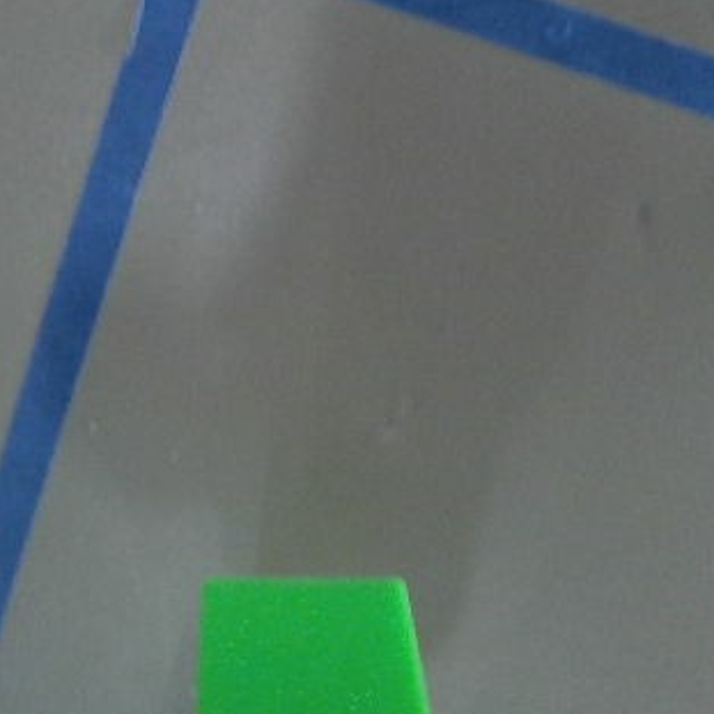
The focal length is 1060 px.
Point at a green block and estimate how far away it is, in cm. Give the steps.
Pixel: (313, 680)
Edges: (200, 672), (421, 672)
Size in pixels = 421 - 200 = 221 px
True size ≈ 3.1 cm
Distance = focal length × true size / size in pixels = 1060 × 3.1 / 221 = 14.9 cm
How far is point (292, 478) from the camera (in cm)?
20.8
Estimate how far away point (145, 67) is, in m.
0.197
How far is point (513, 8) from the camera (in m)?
0.190
